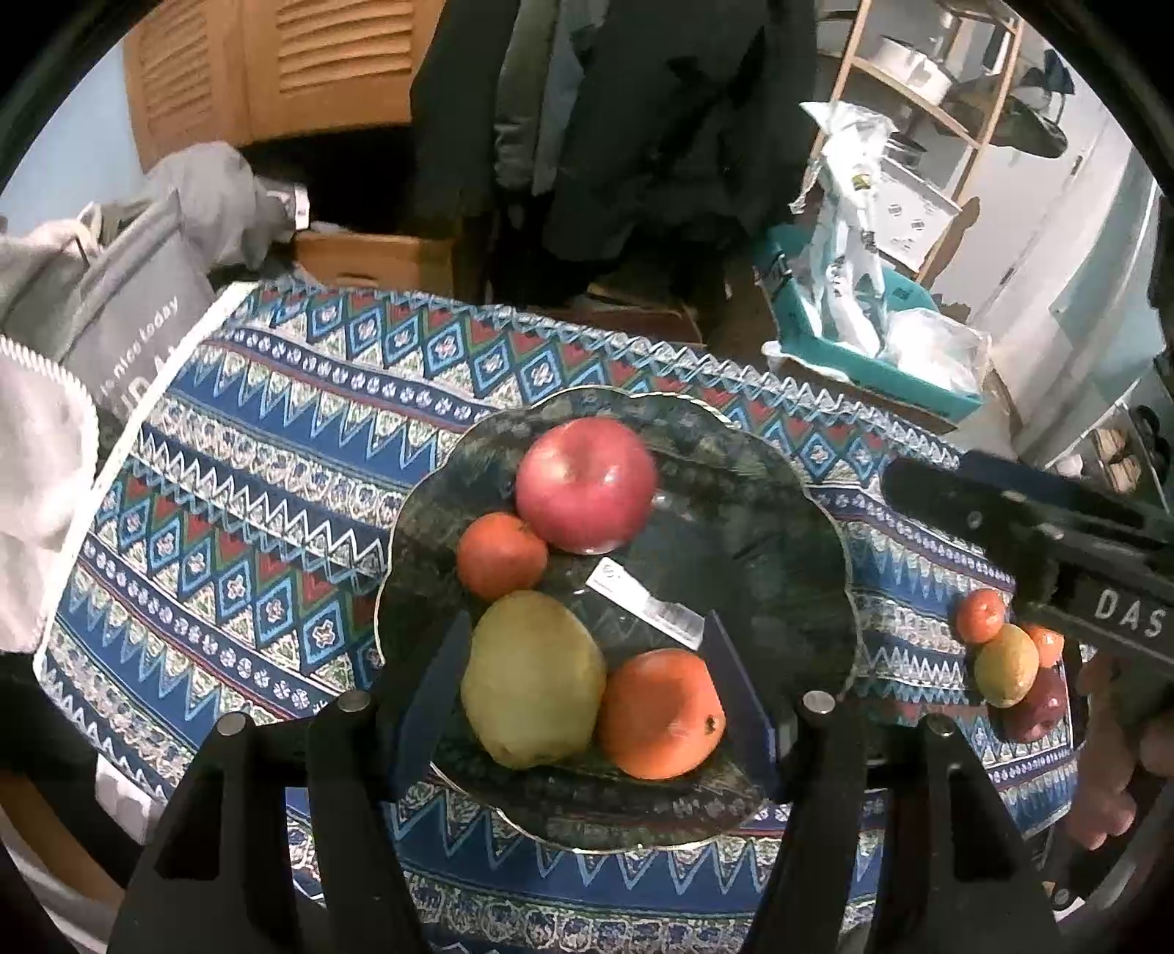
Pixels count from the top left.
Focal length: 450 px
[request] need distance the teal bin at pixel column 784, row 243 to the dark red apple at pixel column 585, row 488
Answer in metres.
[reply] My estimate is 0.527 m.
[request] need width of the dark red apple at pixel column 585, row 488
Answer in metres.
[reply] I'd say 0.071 m.
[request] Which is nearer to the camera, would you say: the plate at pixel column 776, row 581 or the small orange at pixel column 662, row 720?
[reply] The small orange sits closer.
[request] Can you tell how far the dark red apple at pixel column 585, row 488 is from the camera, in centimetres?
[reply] About 21.6 cm from the camera.
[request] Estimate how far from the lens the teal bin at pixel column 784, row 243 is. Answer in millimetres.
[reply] About 505 mm from the camera.
